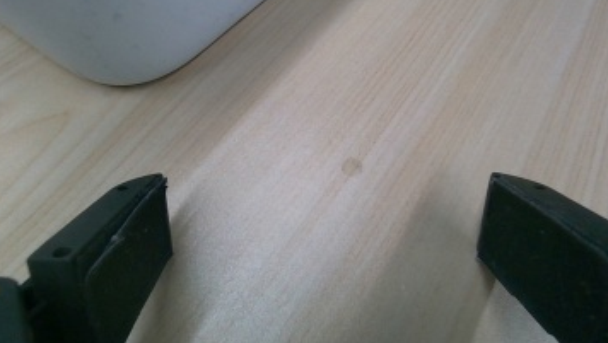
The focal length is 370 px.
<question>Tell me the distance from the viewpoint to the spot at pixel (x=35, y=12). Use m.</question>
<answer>0.093 m</answer>
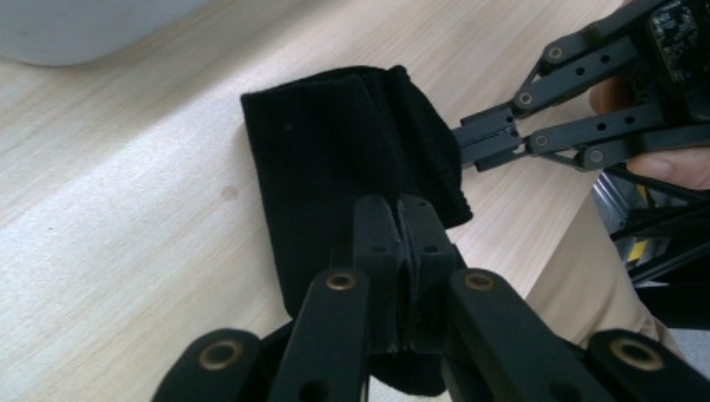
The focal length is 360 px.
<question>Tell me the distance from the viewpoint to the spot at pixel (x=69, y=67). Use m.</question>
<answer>0.132 m</answer>
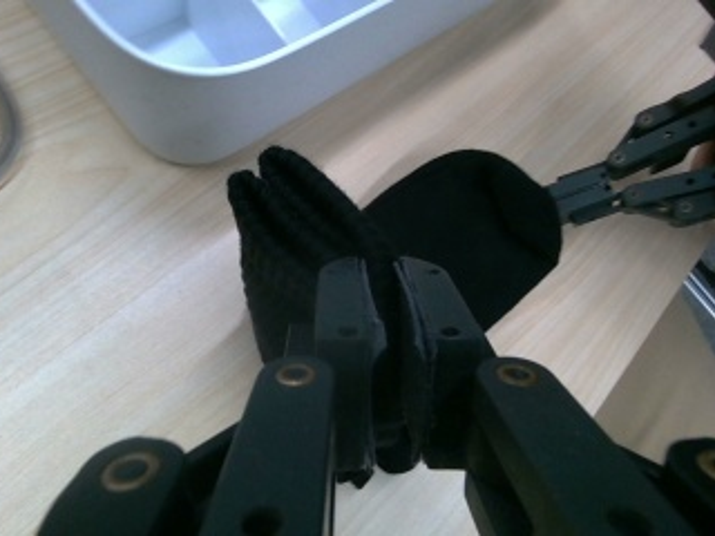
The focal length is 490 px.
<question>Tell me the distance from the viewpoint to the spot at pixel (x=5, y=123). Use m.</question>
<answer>0.190 m</answer>
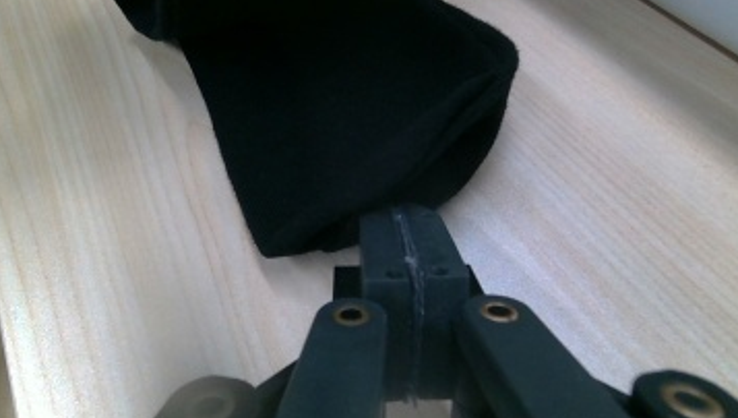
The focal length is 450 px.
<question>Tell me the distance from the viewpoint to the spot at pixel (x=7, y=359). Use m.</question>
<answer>0.112 m</answer>
